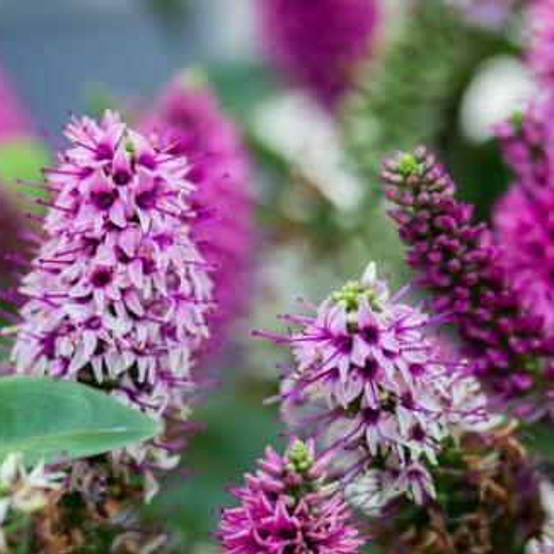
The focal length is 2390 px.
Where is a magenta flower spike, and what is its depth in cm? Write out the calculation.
Location: (118, 273)
Edge pixels: (111, 113), (155, 461)
Apparent size = sqrt((155 - 111)^2 + (461 - 113)^2) = 351 px
Real size: about 6.6 cm
Depth = focal length * real size / apparent size = 2390 * 6.6 / 351 = 44.9 cm
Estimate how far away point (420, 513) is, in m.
0.486
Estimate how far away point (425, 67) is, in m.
0.718
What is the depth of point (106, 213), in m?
0.444
